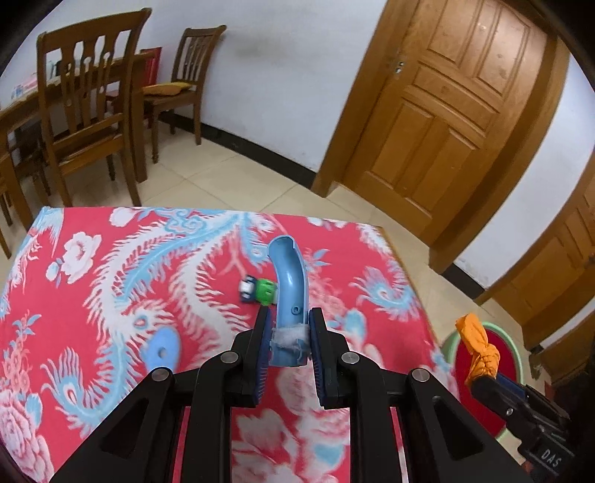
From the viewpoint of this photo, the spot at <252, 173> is 138cm away.
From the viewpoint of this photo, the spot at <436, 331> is 95cm away.
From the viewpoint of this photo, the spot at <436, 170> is 113cm away.
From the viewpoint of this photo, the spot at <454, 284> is 123cm away.
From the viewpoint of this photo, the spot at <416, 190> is 127cm away.
